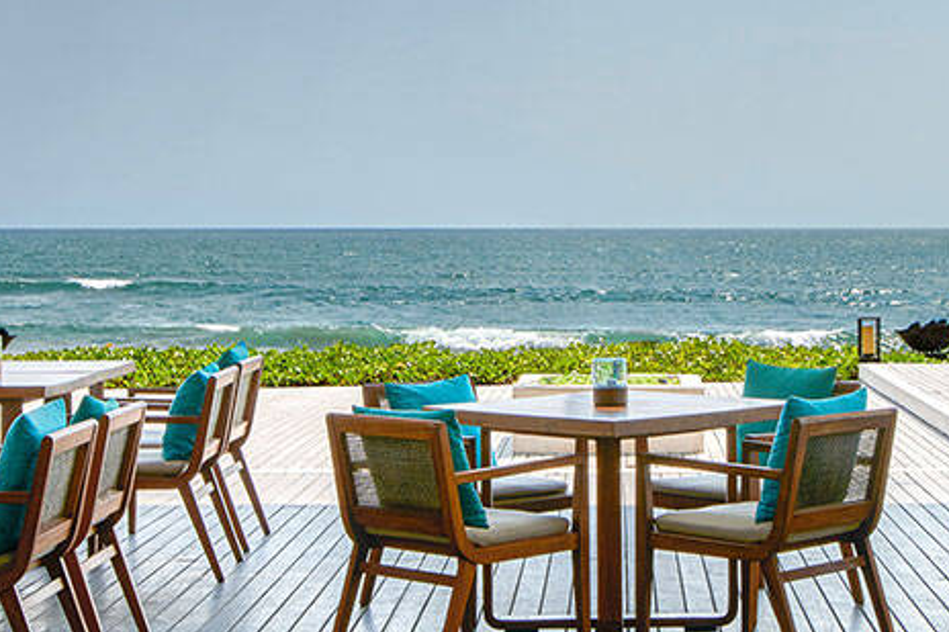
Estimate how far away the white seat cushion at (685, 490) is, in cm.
477.7
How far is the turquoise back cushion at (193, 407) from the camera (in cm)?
525.8
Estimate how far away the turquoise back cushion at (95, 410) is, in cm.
403.5
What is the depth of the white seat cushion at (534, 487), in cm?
477.0
